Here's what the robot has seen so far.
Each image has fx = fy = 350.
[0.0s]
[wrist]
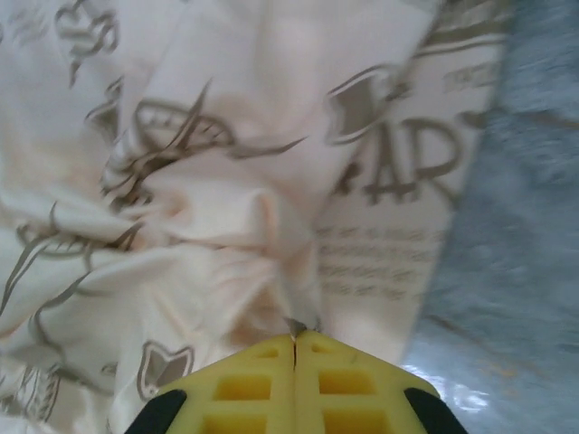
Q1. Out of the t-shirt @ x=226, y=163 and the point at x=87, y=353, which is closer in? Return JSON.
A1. {"result": "t-shirt @ x=226, y=163"}

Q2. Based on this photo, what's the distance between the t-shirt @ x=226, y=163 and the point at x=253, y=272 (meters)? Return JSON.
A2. {"result_m": 0.044}

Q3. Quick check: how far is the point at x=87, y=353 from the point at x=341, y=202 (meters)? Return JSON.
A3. {"result_m": 0.127}

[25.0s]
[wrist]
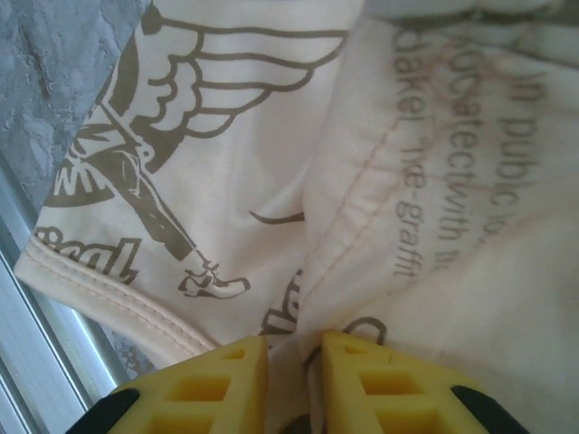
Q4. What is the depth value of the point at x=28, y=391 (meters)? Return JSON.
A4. {"result_m": 0.131}

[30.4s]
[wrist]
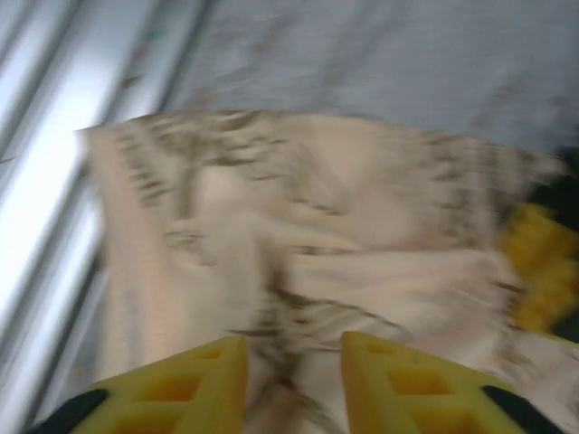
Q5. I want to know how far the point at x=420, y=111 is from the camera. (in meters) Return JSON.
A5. {"result_m": 0.226}

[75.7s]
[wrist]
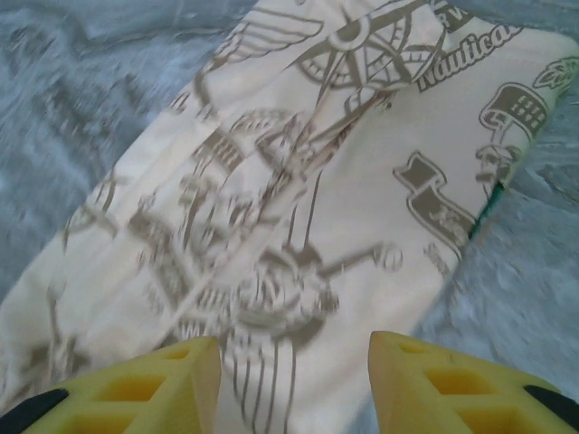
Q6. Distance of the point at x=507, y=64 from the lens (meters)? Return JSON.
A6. {"result_m": 0.207}

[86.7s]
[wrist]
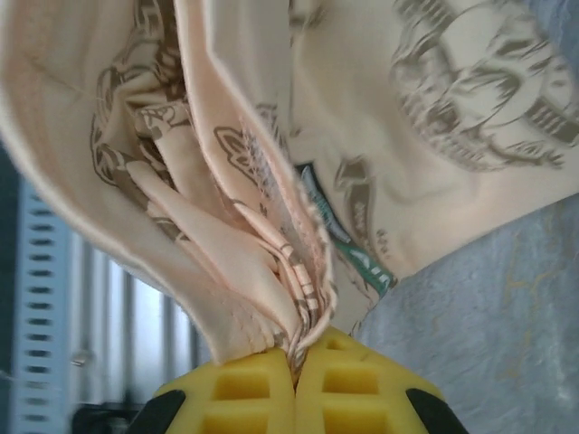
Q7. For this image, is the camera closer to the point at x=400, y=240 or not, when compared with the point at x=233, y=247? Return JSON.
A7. {"result": false}

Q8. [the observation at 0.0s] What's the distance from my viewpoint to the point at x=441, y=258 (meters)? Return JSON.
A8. {"result_m": 0.120}

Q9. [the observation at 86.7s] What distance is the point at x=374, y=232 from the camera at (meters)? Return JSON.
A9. {"result_m": 0.199}

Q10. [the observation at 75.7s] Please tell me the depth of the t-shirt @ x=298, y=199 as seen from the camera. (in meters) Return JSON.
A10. {"result_m": 0.220}

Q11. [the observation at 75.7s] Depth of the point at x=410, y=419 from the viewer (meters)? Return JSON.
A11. {"result_m": 0.064}

